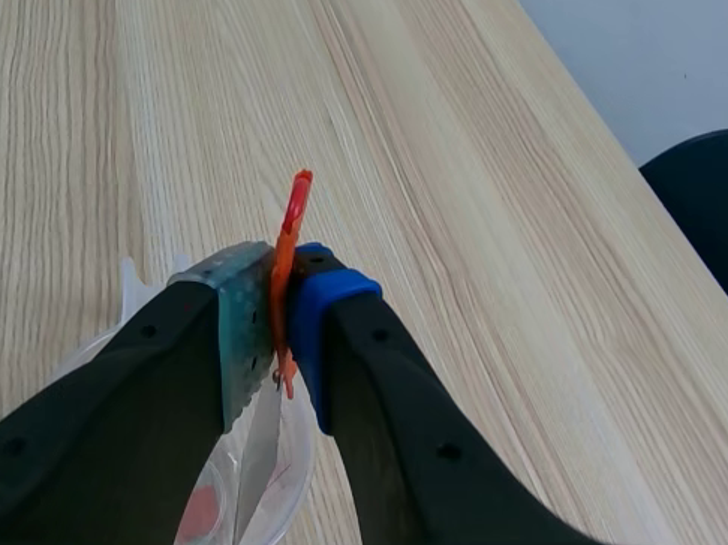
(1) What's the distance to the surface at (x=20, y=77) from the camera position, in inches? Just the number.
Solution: 14.4
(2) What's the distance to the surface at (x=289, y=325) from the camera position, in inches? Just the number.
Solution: 4.9
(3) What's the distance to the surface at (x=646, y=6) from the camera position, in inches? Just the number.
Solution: 25.9
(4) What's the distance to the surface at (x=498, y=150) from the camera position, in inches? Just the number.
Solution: 17.9
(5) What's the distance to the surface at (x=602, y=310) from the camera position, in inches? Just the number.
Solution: 15.6
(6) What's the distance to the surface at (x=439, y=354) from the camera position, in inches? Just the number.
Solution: 13.5
